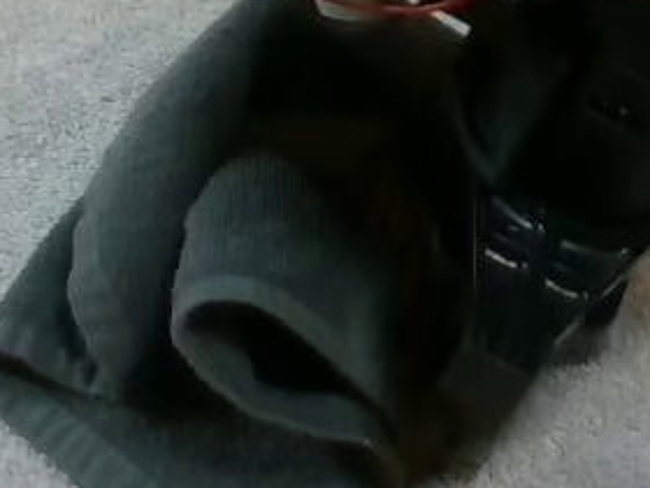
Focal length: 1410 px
> Any idea how far the spot at (38, 124) is from the spot at (500, 54) (inches)? A rough figure will do.
7 inches
> what's the real distance the spot at (26, 247) to the spot at (502, 56)
Answer in inches. A rough figure will do.
6 inches
> Looking at this photo, is the spot at (500, 54) or the spot at (26, 247) farther from where the picture was taken?
the spot at (26, 247)
> Guess how far the spot at (235, 147) is from the lens. Answer in inches. A rough figure will do.
13 inches
> Which has the larger depth value, the spot at (514, 5) or the spot at (233, 33)?
the spot at (233, 33)
> Which is at less depth: the spot at (38, 124) or the spot at (502, 56)?
the spot at (502, 56)
> Can you estimate how far the spot at (233, 33) is from the spot at (514, 5) (inches)? A rough figure will do.
3 inches
